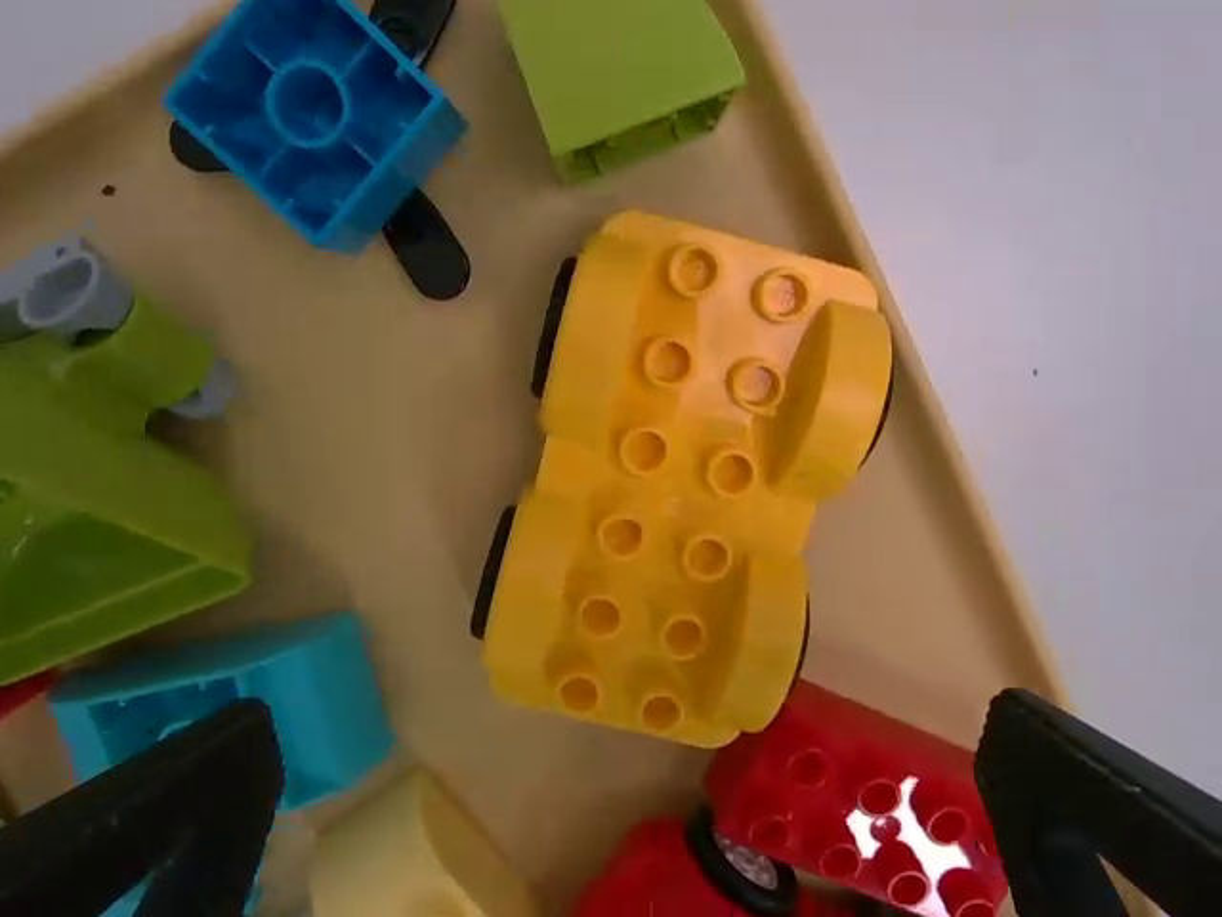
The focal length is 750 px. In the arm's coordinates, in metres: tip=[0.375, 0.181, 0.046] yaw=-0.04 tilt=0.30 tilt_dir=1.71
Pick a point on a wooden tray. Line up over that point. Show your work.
Wooden tray: pixel (375, 447)
Where the gripper would land: (643, 611)
Offset right in the picture ≈ -0.058 m
Offset up in the picture ≈ 0.028 m
Picture right, in the arm's axes = (cos(yaw), sin(yaw)) = (cos(-0.04), sin(-0.04)) = (0.999, -0.040)
Picture up, in the arm's axes = (-sin(yaw), cos(yaw)) = (0.040, 0.999)
Move = offset right · picture right + offset up · picture up = -0.058 · (0.999, -0.040) + 0.028 · (0.040, 0.999) = (-0.057, 0.030) m
Goal = tip + move = (0.375, 0.181) + (-0.057, 0.030) = (0.318, 0.211) m
Length of the move = √((-0.057)² + 0.030²) = 0.064 m
Lined up before the move (within 0.02 m)? 0.064 ≥ 0.02, so no
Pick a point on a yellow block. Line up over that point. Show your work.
Yellow block: pixel (718, 377)
Where the gripper would land: (643, 611)
Offset right in the picture ≈ 0.013 m
Offset up in the picture ≈ 0.043 m
Picture right, in the arm's axes = (cos(yaw), sin(yaw)) = (cos(-0.04), sin(-0.04)) = (0.999, -0.040)
Picture up, in the arm's axes = (-sin(yaw), cos(yaw)) = (0.040, 0.999)
Move = offset right · picture right + offset up · picture up = 0.013 · (0.999, -0.040) + 0.043 · (0.040, 0.999) = (0.015, 0.042) m
Goal = tip + move = (0.375, 0.181) + (0.015, 0.042) = (0.390, 0.223) m
Length of the move = √(0.015² + 0.042²) = 0.045 m
Lined up before the move (within 0.02 m)? 0.045 ≥ 0.02, so no
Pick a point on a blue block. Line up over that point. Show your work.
Blue block: pixel (298, 94)
Where the gripper would land: (643, 611)
Offset right in the picture ≈ -0.056 m
Offset up in the picture ≈ 0.089 m
Picture right, in the arm's axes = (cos(yaw), sin(yaw)) = (cos(-0.04), sin(-0.04)) = (0.999, -0.040)
Picture up, in the arm's axes = (-sin(yaw), cos(yaw)) = (0.040, 0.999)
Move = offset right · picture right + offset up · picture up = -0.056 · (0.999, -0.040) + 0.089 · (0.040, 0.999) = (-0.052, 0.091) m
Goal = tip + move = (0.375, 0.181) + (-0.052, 0.091) = (0.323, 0.272) m
Length of the move = √((-0.052)² + 0.091²) = 0.105 m
Lined up before the move (within 0.02 m)? 0.105 ≥ 0.02, so no
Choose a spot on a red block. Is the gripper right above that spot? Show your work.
Red block: pixel (854, 797)
Where the gripper would land: (643, 611)
Offset right in the picture ≈ 0.043 m
Offset up in the picture ≈ -0.043 m
Picture right, in the arm's axes = (cos(yaw), sin(yaw)) = (cos(-0.04), sin(-0.04)) = (0.999, -0.040)
Picture up, in the arm's axes = (-sin(yaw), cos(yaw)) = (0.040, 0.999)
Move = offset right · picture right + offset up · picture up = 0.043 · (0.999, -0.040) + (-0.043) · (0.040, 0.999) = (0.041, -0.045) m
Goal = tip + move = (0.375, 0.181) + (0.041, -0.045) = (0.416, 0.136) m
Length of the move = √(0.041² + (-0.045)²) = 0.061 m
Lined up (within 0.02 m)? 0.061 ≥ 0.02, so no
